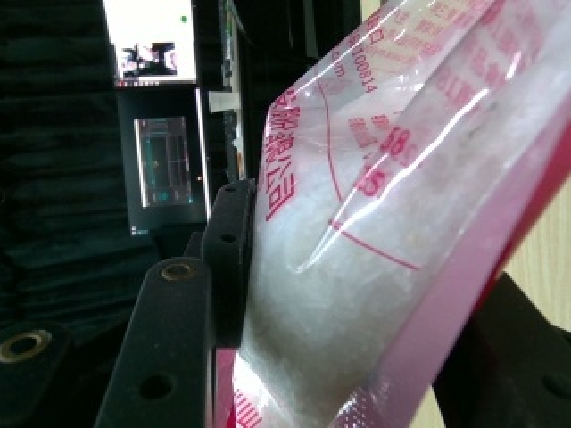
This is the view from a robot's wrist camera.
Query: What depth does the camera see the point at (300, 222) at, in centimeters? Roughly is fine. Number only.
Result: 8
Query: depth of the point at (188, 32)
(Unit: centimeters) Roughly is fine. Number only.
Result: 156
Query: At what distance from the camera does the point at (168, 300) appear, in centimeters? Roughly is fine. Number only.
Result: 7
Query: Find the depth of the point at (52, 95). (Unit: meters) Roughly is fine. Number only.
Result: 1.78
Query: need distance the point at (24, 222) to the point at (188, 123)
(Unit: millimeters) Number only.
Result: 990
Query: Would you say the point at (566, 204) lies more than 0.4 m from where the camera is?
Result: No
